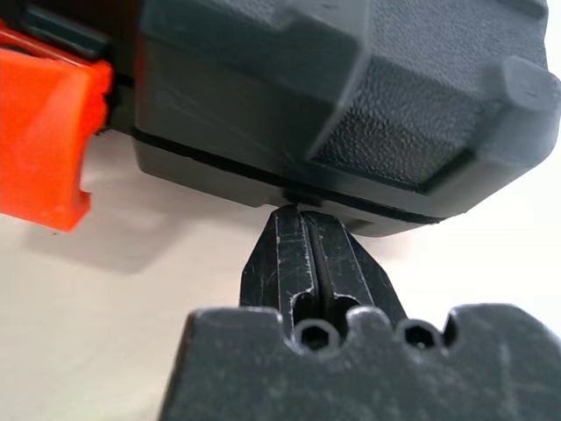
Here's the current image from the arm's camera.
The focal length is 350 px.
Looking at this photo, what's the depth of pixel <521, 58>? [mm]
Around 67mm

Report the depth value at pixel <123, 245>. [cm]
Around 10.0cm

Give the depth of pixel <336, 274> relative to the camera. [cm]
Around 6.5cm

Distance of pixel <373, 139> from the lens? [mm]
Around 67mm

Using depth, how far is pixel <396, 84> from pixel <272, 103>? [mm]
Around 22mm

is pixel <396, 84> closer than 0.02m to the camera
No

